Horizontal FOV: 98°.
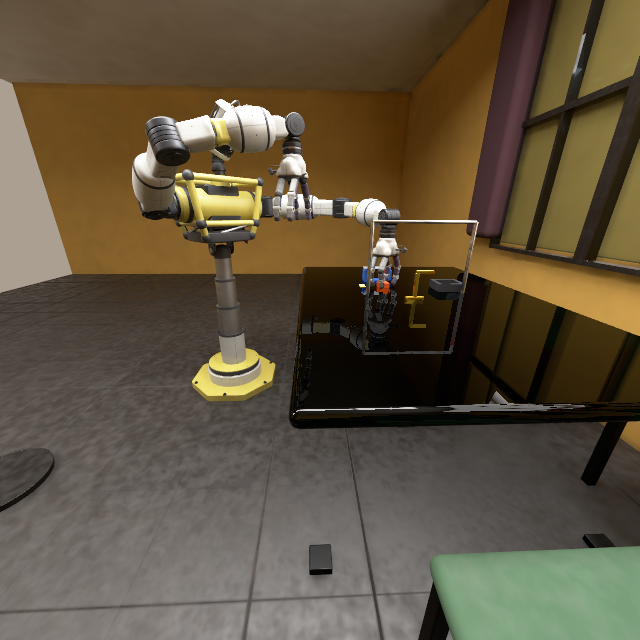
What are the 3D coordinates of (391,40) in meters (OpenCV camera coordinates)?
(0.835, -3.264, 3.245)

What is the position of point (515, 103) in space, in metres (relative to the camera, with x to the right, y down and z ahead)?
(1.482, -1.642, 2.107)

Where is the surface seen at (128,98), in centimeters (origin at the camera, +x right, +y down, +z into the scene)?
(-310.3, -358.9, 450.3)

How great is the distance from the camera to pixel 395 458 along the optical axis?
1.406 m

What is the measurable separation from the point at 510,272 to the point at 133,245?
6060 mm

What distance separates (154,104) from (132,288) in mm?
3035

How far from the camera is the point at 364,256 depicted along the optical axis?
18.260ft

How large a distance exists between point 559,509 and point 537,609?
957 mm

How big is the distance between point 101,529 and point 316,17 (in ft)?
14.455

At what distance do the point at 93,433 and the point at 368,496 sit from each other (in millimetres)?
1518

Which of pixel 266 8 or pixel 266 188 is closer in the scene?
pixel 266 8

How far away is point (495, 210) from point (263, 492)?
8.822 feet

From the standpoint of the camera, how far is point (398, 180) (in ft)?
16.709

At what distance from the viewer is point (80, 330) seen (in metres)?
2.882

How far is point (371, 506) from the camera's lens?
3.854 ft

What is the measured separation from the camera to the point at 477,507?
1174mm

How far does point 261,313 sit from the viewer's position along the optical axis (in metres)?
3.407

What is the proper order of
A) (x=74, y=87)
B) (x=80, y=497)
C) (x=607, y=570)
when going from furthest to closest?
(x=74, y=87), (x=80, y=497), (x=607, y=570)

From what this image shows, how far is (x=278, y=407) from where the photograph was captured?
5.797 ft

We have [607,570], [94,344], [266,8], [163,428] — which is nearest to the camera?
[607,570]

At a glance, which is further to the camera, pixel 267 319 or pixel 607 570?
pixel 267 319

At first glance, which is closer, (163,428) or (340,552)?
(340,552)

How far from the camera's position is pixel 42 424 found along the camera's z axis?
1611mm
